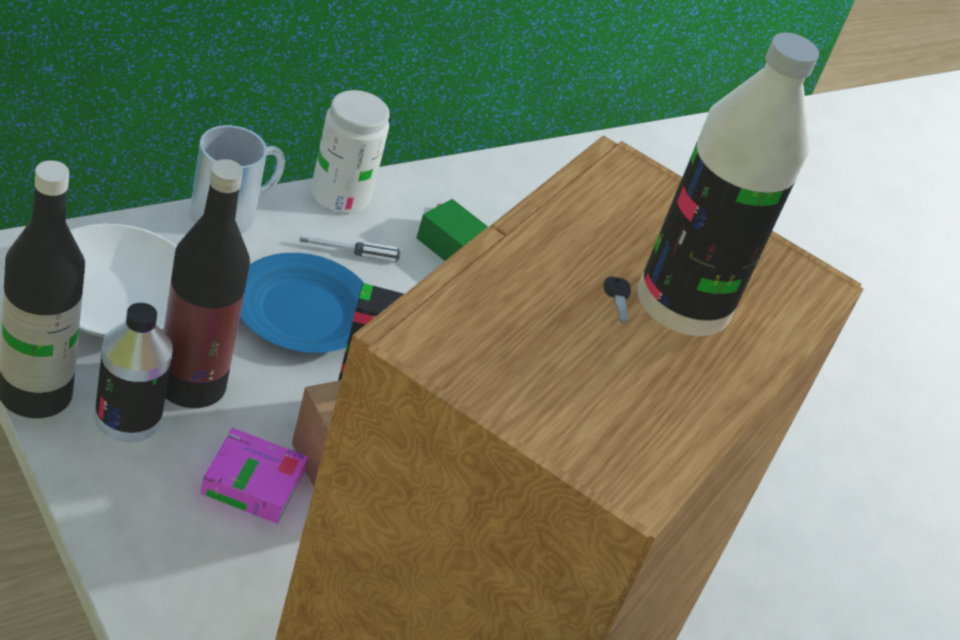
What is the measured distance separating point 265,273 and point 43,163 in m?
0.430

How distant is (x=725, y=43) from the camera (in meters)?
2.896

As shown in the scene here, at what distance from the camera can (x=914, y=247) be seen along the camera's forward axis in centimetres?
228.6

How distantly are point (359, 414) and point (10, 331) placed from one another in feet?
2.179

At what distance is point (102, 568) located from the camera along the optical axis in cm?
159.1

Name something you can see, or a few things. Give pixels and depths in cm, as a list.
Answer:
- bottle (133,376): 164.4 cm
- mug (251,162): 197.8 cm

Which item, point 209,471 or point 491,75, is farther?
point 491,75

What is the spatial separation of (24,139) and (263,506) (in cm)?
84.9

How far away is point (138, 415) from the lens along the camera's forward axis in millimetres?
1685

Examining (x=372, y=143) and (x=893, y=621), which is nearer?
(x=893, y=621)

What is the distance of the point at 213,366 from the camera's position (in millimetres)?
1729

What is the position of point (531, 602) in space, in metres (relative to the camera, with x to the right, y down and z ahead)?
(0.034, 0.186, 1.086)

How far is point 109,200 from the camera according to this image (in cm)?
243.1

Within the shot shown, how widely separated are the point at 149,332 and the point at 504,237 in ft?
1.926

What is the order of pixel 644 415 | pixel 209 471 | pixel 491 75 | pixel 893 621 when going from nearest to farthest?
pixel 644 415, pixel 209 471, pixel 893 621, pixel 491 75

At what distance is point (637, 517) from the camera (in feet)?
3.301

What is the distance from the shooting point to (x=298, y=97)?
2.474m

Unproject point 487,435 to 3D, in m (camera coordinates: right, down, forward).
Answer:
(0.005, 0.072, 1.032)
